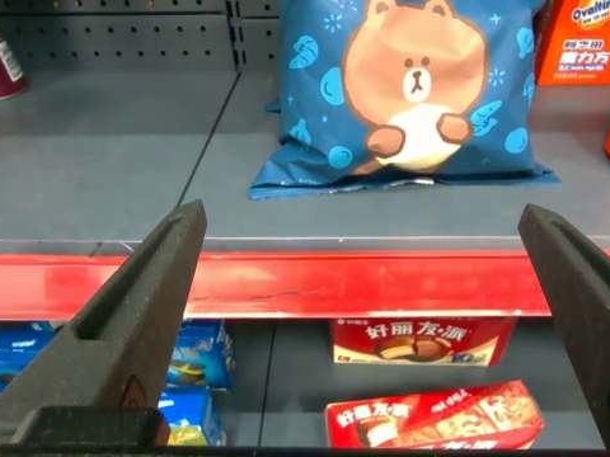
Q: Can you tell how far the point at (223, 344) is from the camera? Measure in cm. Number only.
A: 52.7
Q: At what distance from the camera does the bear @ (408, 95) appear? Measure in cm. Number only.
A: 23.4
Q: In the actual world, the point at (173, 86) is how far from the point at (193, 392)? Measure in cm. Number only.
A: 32.9
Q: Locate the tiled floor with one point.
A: Not in frame
